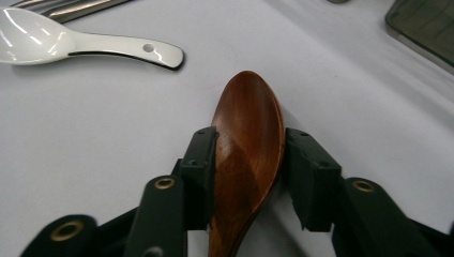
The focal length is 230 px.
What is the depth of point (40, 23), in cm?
14.6
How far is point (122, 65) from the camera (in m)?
0.145
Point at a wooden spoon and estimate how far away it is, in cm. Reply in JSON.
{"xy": [247, 139], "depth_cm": 9.2}
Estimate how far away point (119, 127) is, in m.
0.127
